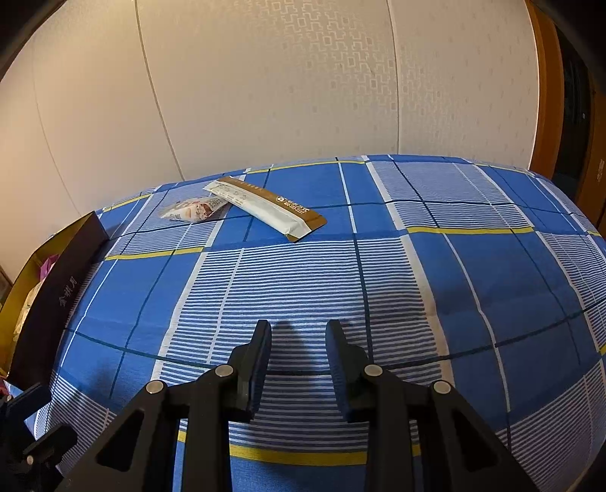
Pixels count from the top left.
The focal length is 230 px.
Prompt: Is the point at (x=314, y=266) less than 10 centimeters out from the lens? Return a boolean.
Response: False

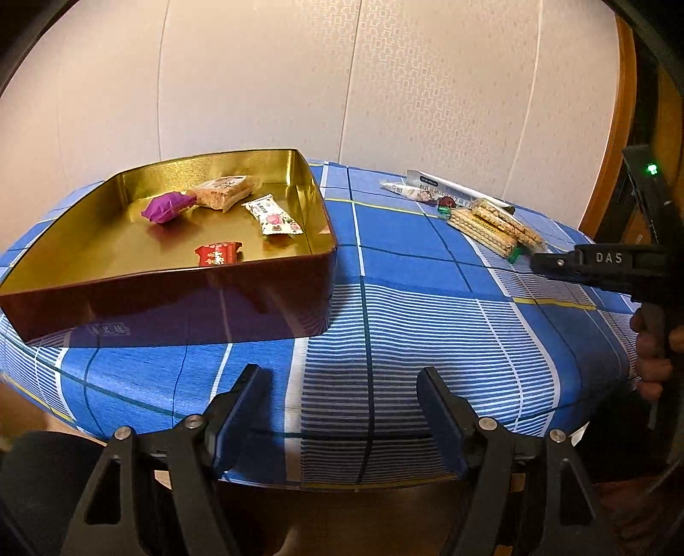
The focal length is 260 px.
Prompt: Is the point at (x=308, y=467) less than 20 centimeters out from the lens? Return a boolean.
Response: True

